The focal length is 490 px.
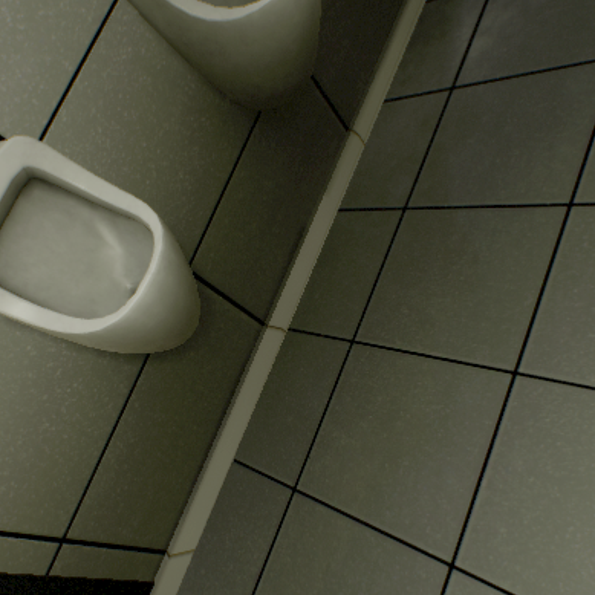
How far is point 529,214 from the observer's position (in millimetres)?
1461

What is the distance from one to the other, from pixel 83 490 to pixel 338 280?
3.44 feet

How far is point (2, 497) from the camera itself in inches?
42.8

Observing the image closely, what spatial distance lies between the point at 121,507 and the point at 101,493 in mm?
87

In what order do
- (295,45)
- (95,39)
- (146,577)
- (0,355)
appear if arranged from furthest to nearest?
(146,577)
(295,45)
(95,39)
(0,355)

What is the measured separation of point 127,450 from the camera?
1.33 metres

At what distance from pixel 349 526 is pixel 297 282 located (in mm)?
855

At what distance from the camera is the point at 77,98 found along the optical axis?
3.84 feet

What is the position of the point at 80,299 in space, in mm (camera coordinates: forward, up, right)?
(1129, -8, -510)

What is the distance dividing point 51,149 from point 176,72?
47 centimetres

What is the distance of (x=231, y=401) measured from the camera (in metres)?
1.62

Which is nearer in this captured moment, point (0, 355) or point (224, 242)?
point (0, 355)

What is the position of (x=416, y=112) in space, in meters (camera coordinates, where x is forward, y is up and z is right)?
(1.93, 0.67, 0.44)

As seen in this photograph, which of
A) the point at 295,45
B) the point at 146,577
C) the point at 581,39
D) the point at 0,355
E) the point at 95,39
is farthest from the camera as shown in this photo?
the point at 581,39

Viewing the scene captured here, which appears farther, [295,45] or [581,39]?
[581,39]

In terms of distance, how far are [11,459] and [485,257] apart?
137cm

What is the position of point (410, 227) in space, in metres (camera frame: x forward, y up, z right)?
(1.68, 0.22, 0.37)

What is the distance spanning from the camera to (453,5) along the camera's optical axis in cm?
210

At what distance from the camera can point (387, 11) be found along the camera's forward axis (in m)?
2.06

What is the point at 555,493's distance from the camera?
1.08m

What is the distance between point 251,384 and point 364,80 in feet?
4.06

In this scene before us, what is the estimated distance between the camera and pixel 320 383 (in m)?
1.58
